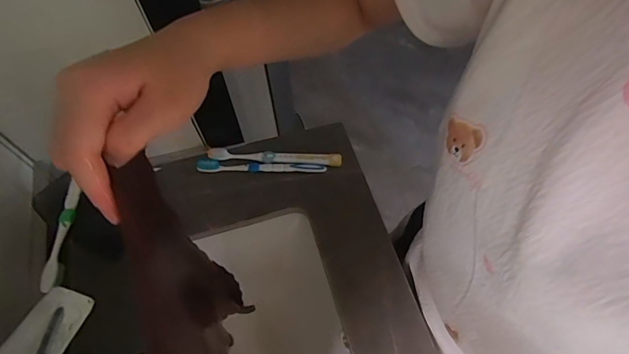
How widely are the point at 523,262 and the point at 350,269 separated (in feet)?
0.97

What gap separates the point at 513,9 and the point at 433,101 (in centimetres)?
149.8

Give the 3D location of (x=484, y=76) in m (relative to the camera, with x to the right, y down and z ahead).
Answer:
(0.105, -0.061, 0.236)

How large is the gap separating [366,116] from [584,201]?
1.44 m

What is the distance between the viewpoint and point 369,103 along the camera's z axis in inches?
62.41

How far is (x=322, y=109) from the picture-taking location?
5.061 feet

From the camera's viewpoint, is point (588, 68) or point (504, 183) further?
point (504, 183)

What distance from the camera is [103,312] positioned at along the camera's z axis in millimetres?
454

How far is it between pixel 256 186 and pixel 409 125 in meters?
1.16

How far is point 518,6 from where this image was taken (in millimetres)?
204

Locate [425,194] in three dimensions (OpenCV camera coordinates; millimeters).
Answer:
(421, 66, 1458)

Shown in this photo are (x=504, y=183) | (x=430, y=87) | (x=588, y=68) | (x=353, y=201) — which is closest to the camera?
(x=588, y=68)

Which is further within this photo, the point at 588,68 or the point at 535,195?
the point at 535,195

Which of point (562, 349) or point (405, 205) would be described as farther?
point (405, 205)

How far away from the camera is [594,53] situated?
0.18 metres

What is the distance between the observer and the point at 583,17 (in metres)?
0.18

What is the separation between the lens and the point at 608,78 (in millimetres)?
169

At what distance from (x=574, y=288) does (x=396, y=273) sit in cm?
30.9

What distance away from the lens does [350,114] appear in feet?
5.17

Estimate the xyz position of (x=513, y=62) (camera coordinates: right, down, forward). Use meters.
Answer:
(0.112, -0.065, 0.216)

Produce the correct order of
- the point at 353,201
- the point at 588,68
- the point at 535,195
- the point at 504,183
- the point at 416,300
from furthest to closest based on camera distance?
the point at 353,201 > the point at 416,300 > the point at 504,183 > the point at 535,195 > the point at 588,68

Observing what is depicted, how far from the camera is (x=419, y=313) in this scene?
1.520 ft

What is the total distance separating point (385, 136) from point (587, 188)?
1.43 m
